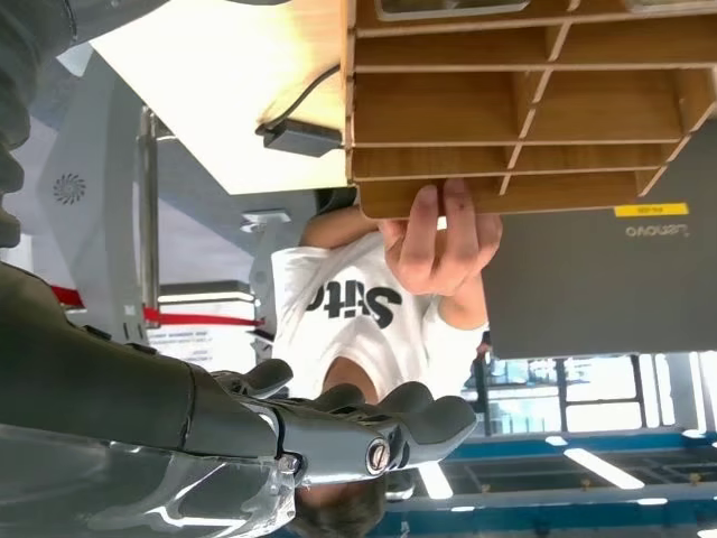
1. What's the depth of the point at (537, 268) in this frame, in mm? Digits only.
468
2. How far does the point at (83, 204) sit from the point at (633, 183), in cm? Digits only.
140.3
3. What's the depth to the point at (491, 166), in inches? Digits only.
12.0
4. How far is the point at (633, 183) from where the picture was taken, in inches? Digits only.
13.2
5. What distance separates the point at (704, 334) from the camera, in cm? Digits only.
44.4
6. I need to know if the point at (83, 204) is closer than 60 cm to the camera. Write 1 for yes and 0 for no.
0
